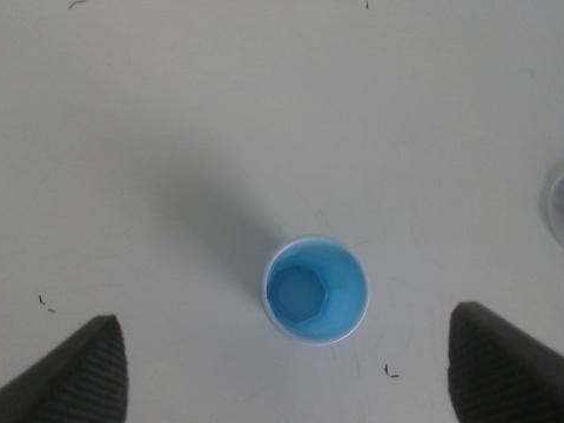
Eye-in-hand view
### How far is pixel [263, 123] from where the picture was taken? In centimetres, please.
44.4 centimetres

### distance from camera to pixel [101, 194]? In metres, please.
0.414 metres

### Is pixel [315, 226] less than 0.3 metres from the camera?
no

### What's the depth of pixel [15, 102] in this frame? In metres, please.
0.424 metres

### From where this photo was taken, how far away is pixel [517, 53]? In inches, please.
19.4 inches

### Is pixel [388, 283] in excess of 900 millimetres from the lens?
no

